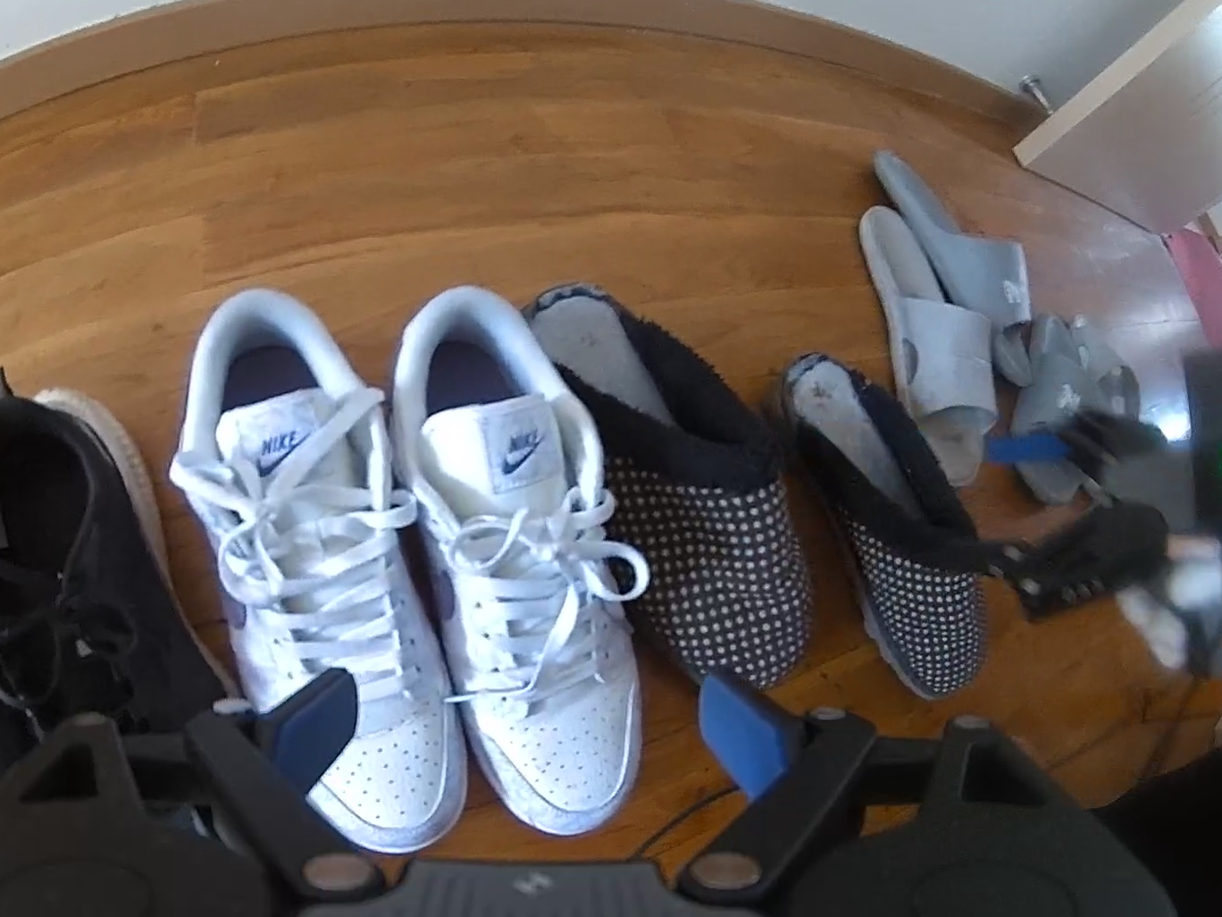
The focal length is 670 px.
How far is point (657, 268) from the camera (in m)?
0.457
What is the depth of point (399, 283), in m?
0.408
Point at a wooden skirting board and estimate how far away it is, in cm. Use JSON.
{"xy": [241, 16], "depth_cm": 37.5}
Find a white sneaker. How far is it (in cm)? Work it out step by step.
Position in the image: (494, 444)
Endpoints: (433, 581), (605, 539)
Size in the image = √((605 - 433)² + (581 - 539)²) = 177 px
Actual size ≈ 7.9 cm
Distance from the camera = focal length · actual size / size in the image = 670 · 7.9 / 177 = 29.9 cm
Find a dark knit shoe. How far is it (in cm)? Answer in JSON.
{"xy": [692, 460], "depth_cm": 33.0}
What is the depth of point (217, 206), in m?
0.390
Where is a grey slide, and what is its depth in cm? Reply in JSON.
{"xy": [985, 274], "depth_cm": 53.0}
